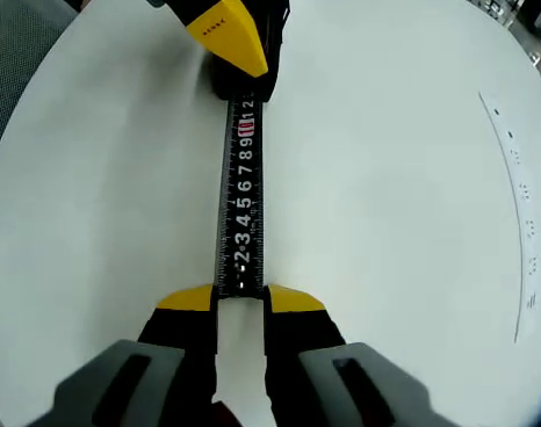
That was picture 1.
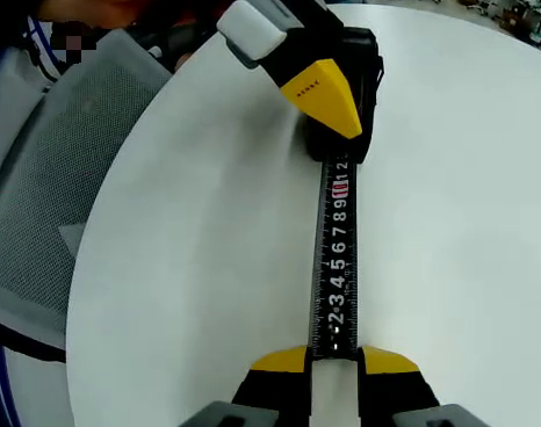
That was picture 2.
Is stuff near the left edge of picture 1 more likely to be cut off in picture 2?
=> No
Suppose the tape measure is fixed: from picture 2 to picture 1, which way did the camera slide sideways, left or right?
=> Right
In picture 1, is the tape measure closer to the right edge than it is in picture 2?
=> No
